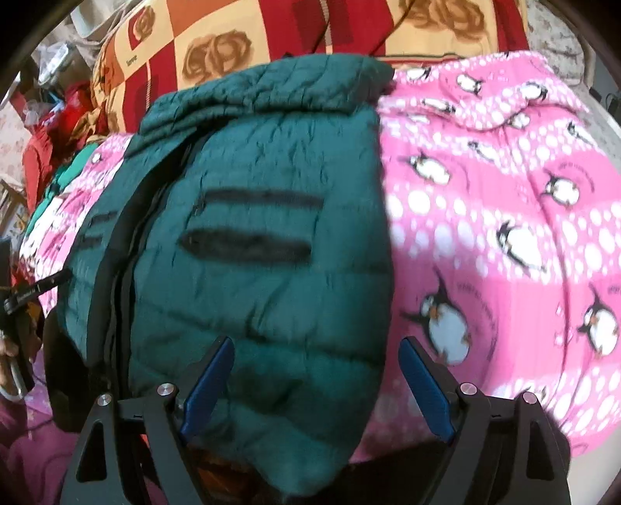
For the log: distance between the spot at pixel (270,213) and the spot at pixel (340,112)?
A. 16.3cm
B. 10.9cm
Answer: A. 16.3cm
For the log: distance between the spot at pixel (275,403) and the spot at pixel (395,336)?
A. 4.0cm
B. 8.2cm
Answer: B. 8.2cm
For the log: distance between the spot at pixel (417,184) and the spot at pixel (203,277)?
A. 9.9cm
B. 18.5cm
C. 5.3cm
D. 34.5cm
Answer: B. 18.5cm
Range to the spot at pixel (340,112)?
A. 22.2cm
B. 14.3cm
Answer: A. 22.2cm
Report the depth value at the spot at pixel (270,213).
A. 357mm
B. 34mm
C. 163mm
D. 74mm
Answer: C. 163mm
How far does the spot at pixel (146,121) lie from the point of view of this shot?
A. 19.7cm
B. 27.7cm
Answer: B. 27.7cm
